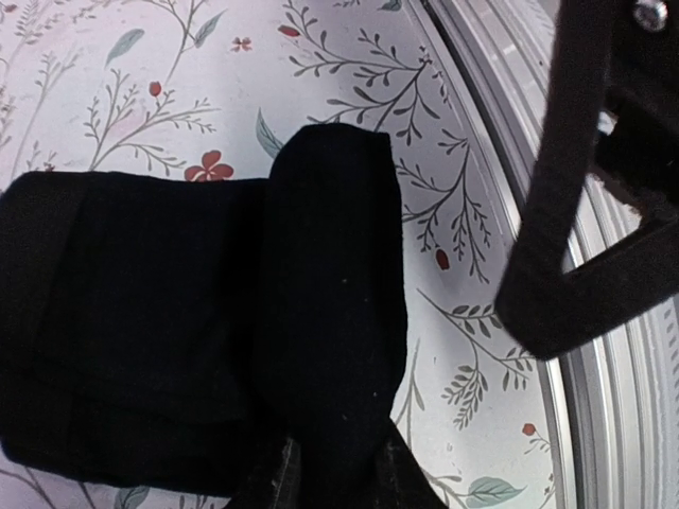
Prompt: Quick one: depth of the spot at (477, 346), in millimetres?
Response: 135

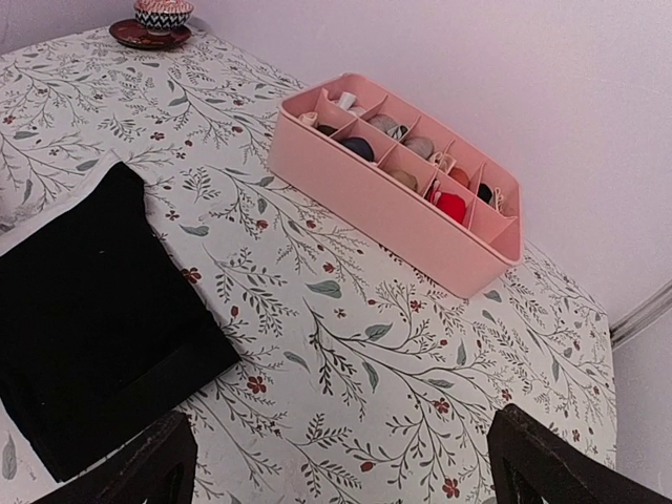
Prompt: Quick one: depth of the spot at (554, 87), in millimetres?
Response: 413

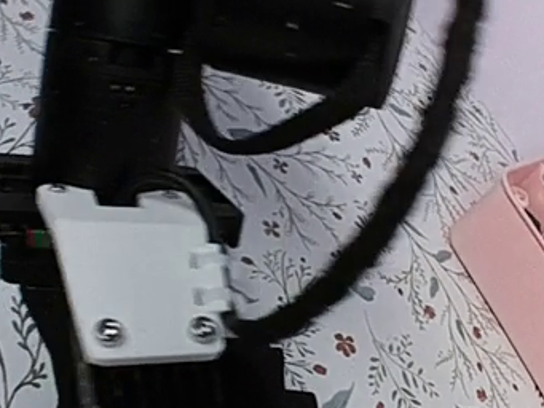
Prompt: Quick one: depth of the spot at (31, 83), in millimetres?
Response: 340

